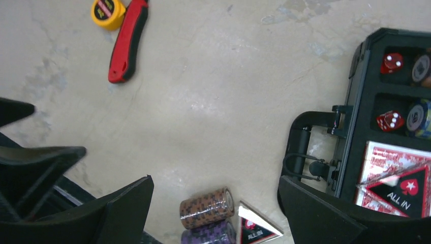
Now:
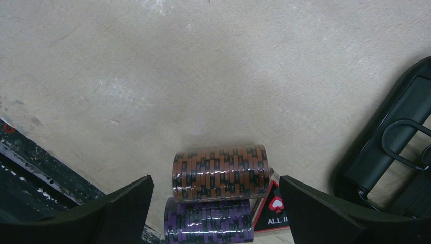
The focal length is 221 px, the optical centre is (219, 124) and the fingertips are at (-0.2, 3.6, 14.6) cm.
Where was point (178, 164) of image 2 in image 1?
[182, 205]
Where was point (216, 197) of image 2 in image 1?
[203, 220]
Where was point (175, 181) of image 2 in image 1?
[181, 215]
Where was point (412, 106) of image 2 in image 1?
[295, 145]
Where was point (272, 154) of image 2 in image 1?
[238, 190]
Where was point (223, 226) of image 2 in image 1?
[212, 238]
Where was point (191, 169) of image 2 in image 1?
[188, 206]
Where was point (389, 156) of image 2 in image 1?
[296, 176]
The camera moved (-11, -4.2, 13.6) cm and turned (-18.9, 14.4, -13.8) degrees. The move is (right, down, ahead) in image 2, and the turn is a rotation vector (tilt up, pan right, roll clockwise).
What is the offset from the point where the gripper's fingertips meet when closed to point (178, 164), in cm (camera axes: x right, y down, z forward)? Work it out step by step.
Same point in image 1: (182, 205)
Lens distortion: small
Without the rotation = (182, 205) rotated by (18.9, -14.4, 13.8) degrees = (115, 114)
Disparity in x = 115 − 178 = -63 px
Pixels from centre = 115 − 219 = -104 px
Depth = (focal length × move right − pixels from centre × move ahead) / disparity = (221 × (-11) − (-104) × 13.6) / (-63) = (-2431 − (-1414.4)) / (-63) = -1016.6 / (-63) = 16.1 cm
Right of the camera = (x − centre x) × depth / focal length = (178 − 219) × 16.1 / 221 = -3.0 cm
Down from the camera = (y − centre y) × depth / focal length = (164 − 124) × 16.1 / 221 = 2.9 cm
From the fingertips = (right, down, depth) − fingertips = (-3.0, 2.9, 16.1) − (-0.2, 3.6, 14.6) = (-2.8, -0.7, 1.5) cm
Between the fingers? no
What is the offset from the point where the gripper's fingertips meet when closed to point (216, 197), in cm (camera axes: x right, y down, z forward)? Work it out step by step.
Same point in image 1: (203, 220)
Lens distortion: small
Without the rotation = (203, 220) rotated by (18.9, -14.4, 13.8) degrees = (135, 132)
Disparity in x = 135 − 216 = -81 px
Pixels from centre = 135 − 219 = -84 px
Depth = (focal length × move right − pixels from centre × move ahead) / disparity = (221 × (-11) − (-84) × 13.6) / (-81) = (-2431 − (-1142.4)) / (-81) = -1288.6 / (-81) = 15.9 cm
Right of the camera = (x − centre x) × depth / focal length = (216 − 219) × 15.9 / 221 = -0.2 cm
Down from the camera = (y − centre y) × depth / focal length = (197 − 124) × 15.9 / 221 = 5.3 cm
From the fingertips = (right, down, depth) − fingertips = (-0.2, 5.3, 15.9) − (-0.2, 3.6, 14.6) = (0.0, 1.7, 1.3) cm
Between the fingers? no
